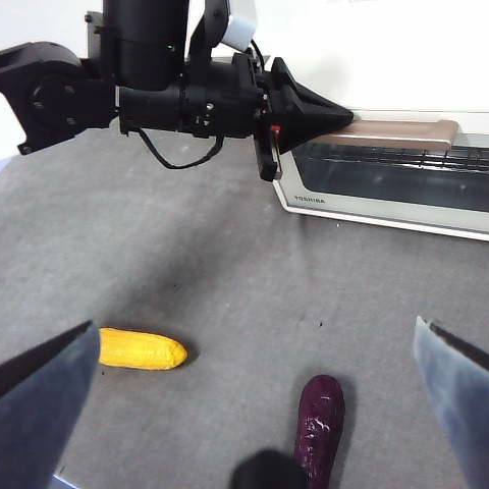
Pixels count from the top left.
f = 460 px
1. Shift needed to aim at the dark purple eggplant located at (320, 427), excluding any forward motion?
right by 0.052 m, down by 0.234 m
2. Along the approach direction, how far is the dark purple eggplant located at (320, 427) past the fingertips?
about 0.212 m
